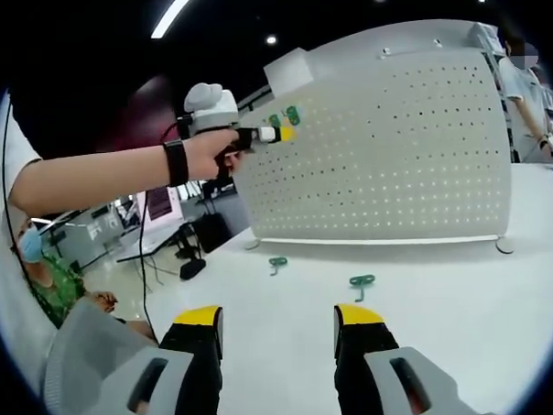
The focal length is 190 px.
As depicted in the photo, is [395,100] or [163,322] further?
[163,322]

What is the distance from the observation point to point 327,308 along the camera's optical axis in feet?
0.876

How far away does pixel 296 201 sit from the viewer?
18.82 inches

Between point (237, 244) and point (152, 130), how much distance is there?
565 millimetres

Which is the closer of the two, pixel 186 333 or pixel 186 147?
pixel 186 333

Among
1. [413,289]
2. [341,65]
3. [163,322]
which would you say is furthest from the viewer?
[341,65]

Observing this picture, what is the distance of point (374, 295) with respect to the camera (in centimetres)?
25.3

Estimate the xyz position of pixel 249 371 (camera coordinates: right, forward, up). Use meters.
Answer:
(-0.037, 0.187, -0.216)

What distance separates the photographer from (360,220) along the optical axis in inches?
15.46

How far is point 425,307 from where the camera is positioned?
0.599ft

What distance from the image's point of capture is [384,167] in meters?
0.319

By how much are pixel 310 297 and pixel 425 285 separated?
0.198 m

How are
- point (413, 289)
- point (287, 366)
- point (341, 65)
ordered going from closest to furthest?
point (287, 366) → point (413, 289) → point (341, 65)

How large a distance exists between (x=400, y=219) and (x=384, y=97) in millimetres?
239

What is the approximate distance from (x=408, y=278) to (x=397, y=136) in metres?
0.248

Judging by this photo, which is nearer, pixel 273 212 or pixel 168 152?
pixel 168 152

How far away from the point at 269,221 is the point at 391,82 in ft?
1.544

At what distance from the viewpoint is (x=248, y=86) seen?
3.443 m

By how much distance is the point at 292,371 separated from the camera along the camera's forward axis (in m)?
0.174

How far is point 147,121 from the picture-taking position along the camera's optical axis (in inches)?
23.53

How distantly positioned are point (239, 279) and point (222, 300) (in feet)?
0.242

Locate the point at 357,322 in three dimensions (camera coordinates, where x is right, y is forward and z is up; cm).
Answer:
(4.1, 7.9, -5.8)

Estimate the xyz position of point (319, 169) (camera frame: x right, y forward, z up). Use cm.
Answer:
(9.4, 40.8, 8.2)
